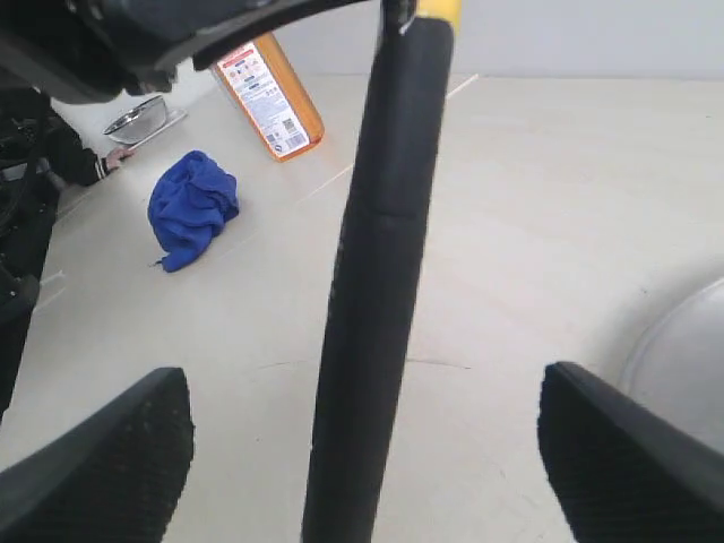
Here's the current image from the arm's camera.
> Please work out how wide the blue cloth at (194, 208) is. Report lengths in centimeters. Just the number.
14.1
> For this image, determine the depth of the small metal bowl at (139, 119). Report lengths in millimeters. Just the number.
1799
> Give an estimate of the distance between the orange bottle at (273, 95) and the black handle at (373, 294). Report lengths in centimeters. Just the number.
76.3
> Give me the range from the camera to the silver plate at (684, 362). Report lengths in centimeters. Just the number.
27.3
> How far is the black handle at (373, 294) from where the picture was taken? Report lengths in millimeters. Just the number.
113
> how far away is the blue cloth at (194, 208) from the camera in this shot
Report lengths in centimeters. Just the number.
74.8
